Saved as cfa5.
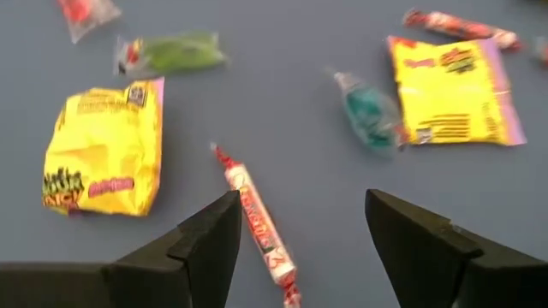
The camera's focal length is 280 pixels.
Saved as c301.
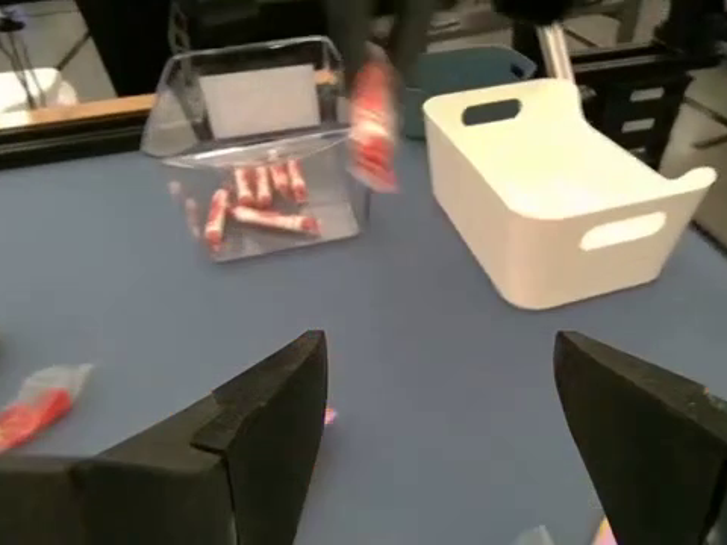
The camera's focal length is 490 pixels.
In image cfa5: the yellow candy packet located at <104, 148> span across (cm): 5.6
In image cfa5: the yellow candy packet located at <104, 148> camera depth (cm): 13.8
